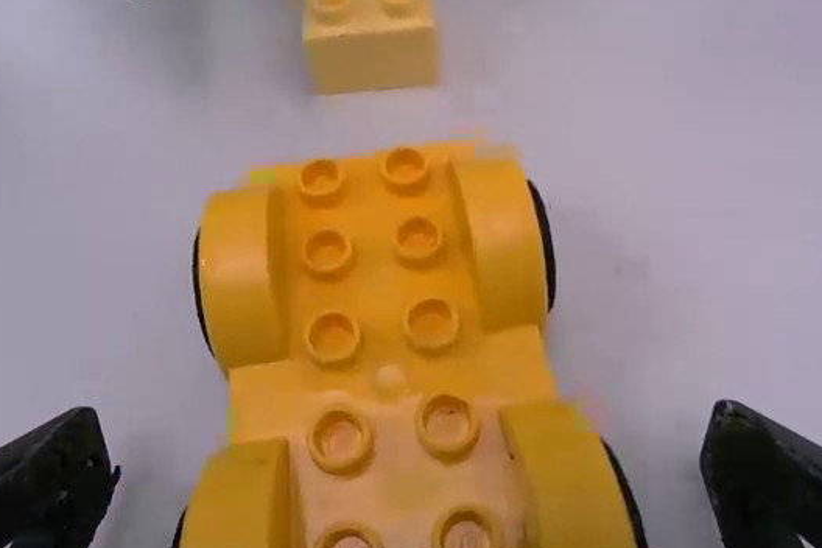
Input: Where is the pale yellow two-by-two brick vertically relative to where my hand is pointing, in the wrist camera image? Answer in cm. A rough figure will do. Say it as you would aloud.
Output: Five centimetres up.
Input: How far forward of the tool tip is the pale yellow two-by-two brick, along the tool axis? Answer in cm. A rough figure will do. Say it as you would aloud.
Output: Eight centimetres.
